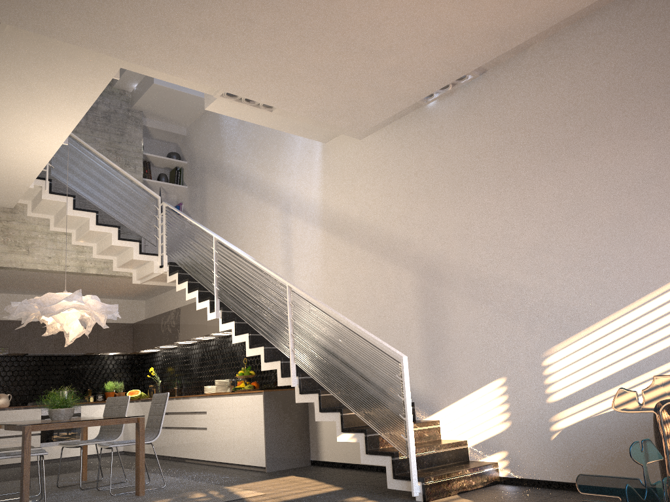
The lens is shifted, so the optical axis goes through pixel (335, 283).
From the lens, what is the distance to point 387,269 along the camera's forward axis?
19.6 feet

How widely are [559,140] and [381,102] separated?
1.64m

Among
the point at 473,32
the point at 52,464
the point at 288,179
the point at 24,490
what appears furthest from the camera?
the point at 52,464

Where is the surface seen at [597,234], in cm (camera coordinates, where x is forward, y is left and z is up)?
(427, -193, 36)

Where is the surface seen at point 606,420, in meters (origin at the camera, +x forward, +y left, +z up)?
(4.13, -1.93, -0.98)

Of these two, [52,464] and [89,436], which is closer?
[52,464]

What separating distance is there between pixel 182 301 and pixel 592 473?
7168mm

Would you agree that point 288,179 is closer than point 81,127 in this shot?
Yes

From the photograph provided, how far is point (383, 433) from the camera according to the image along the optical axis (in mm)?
4503

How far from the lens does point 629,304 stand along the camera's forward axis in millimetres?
4054

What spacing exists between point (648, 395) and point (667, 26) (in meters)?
3.63

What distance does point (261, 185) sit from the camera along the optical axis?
26.2 feet

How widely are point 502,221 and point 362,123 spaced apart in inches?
69.7

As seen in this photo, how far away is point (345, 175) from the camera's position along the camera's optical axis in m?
6.59

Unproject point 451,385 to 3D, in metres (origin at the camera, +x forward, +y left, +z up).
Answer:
(5.22, -1.05, -0.93)

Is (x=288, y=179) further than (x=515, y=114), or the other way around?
(x=288, y=179)

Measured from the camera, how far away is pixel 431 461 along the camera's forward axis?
4.71 m

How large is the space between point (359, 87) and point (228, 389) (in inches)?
184

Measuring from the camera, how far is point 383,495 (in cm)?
458

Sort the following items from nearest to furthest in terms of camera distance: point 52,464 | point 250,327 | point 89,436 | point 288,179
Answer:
point 250,327 → point 288,179 → point 52,464 → point 89,436

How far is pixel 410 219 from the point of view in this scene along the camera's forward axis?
18.9ft

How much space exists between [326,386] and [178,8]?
3.16 meters

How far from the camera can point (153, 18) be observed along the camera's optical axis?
3.98m
